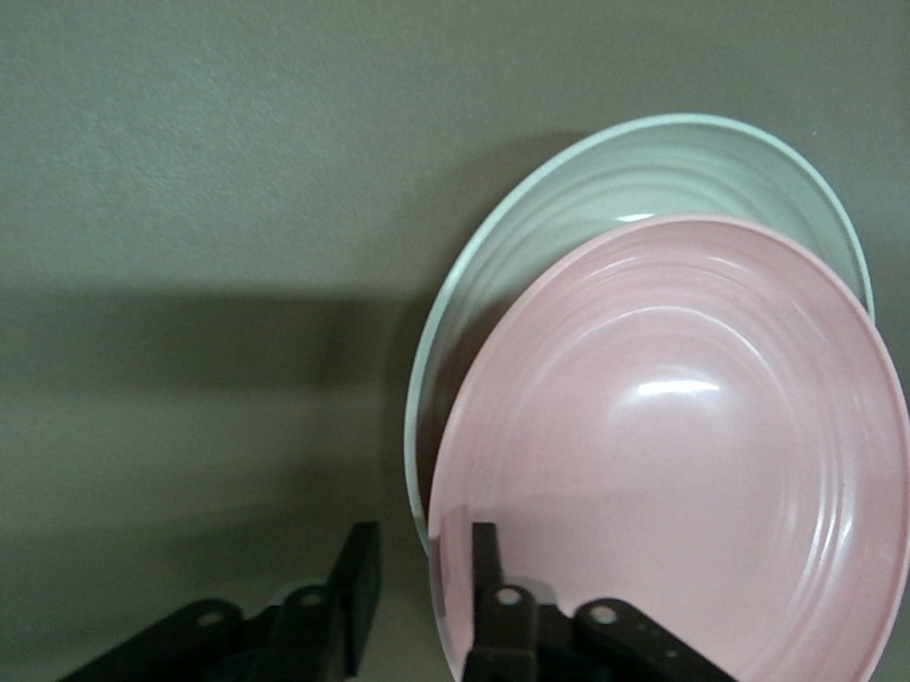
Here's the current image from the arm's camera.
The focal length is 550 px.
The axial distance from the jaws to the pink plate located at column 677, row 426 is 2.4 cm.
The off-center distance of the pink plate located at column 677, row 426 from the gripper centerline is 8.4 cm right.
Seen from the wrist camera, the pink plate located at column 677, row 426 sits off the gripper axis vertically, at 3.3 cm up.
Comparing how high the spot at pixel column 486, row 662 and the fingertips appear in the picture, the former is lower.
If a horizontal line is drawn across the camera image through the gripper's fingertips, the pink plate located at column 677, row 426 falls above it.
